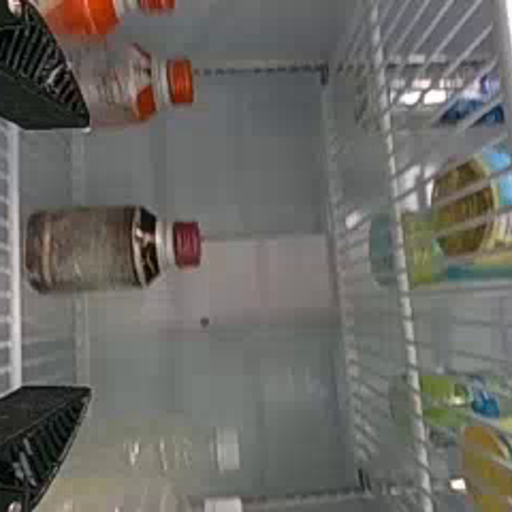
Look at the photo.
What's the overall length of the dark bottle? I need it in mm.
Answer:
About 125 mm, I think.
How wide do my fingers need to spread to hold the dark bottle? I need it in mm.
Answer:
Something like 61 mm.
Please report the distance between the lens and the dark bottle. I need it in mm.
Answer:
It's 336 mm away.
